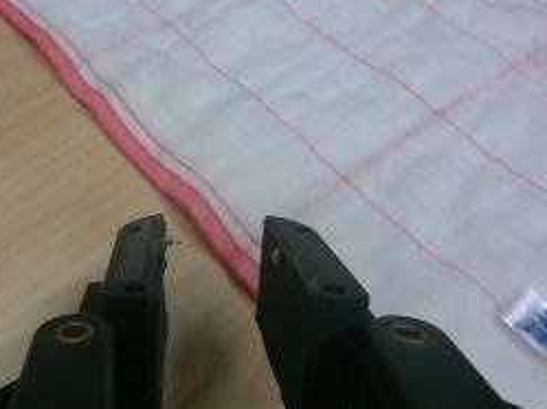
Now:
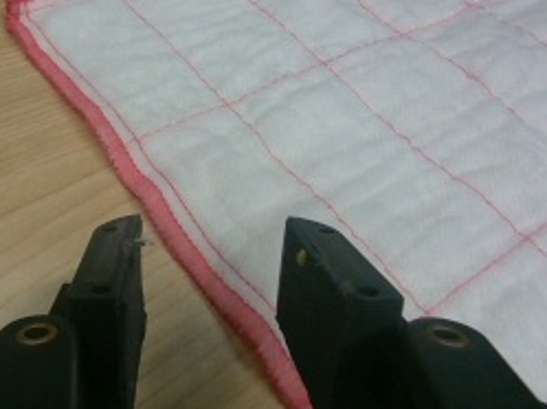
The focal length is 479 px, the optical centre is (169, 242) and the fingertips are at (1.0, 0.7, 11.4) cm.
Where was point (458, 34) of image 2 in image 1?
out of view
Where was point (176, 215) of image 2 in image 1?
[122, 119]
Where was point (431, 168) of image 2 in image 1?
[353, 61]
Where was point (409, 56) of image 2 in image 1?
out of view
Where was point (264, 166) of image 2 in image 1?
[200, 70]
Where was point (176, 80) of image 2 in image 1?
[120, 6]
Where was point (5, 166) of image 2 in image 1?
out of view
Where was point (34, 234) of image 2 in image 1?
out of view
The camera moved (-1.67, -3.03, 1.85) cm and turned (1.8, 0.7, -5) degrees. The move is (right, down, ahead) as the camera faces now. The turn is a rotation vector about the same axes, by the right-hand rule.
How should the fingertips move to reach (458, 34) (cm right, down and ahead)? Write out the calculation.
In image 1: out of view, so can't triangulate
Depth ≈ 20.3 cm
Right of the camera ≈ 12.4 cm
Down from the camera ≈ -8.9 cm
Offset = (right, down, depth) - fingertips = (12.4, -8.9, 20.3) - (1.0, 0.7, 11.4) = (11.4, -9.6, 8.9) cm
Between the fingers? no
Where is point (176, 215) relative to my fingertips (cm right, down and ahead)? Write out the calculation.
In image 1: (122, 119)
Lens distortion: small
With the camera's turn undone = (122, 119) rotated by (-1.8, -0.7, 5) degrees = (127, 131)
Shift in y = 131 - 215 = -84 px
Pixels from centre = 131 - 242 = -111 px
Depth = (focal length * move down - pixels from centre * move ahead) / shift = (479 * (-3.03) - (-111) * 1.85) / (-84) = (-1451.37 - (-205.35)) / (-84) = -1246.02 / (-84) = 14.8 cm
Right of the camera = (x - centre x) * depth / focal length = (176 - 169) * 14.8 / 479 = 0.2 cm
Down from the camera = (y - centre y) * depth / focal length = (215 - 242) * 14.8 / 479 = -0.8 cm
Offset = (right, down, depth) - fingertips = (0.2, -0.8, 14.8) - (1.0, 0.7, 11.4) = (-0.8, -1.5, 3.4) cm
Between the fingers? no
